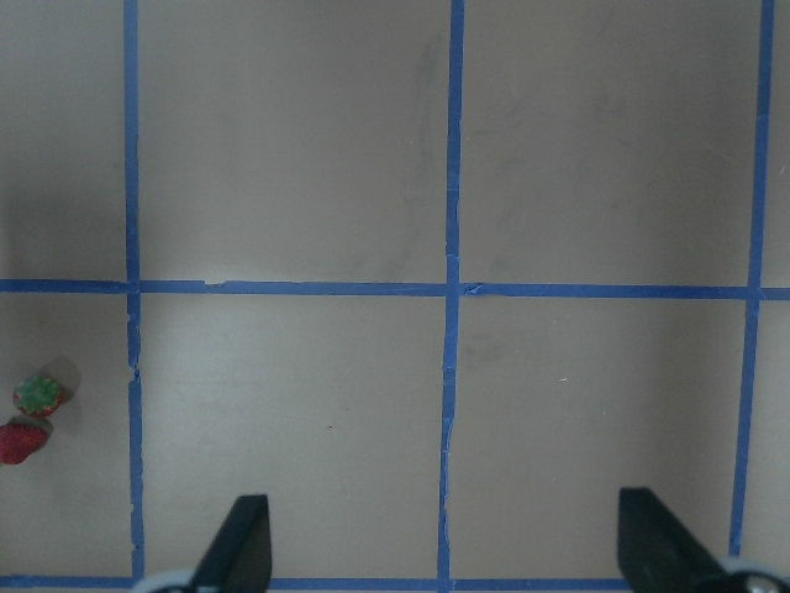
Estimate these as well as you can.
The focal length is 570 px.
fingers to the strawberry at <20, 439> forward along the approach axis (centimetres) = 25.3
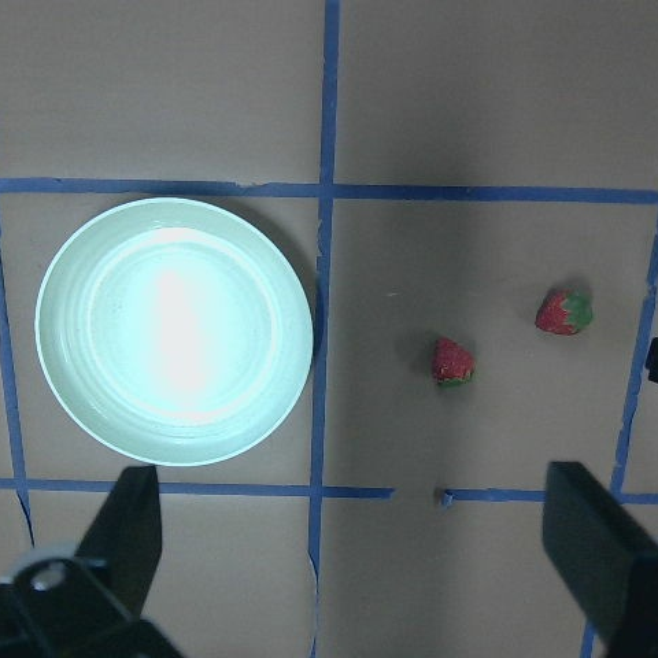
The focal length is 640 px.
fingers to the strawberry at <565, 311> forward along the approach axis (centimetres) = 28.9
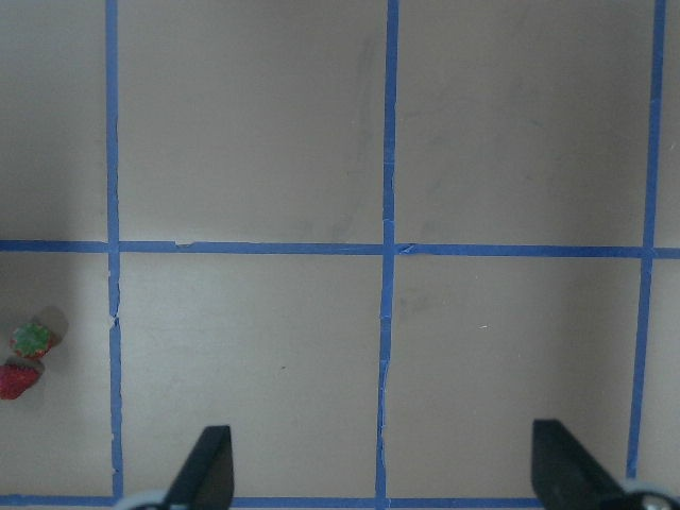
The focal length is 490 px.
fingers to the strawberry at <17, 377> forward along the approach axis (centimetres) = 25.4
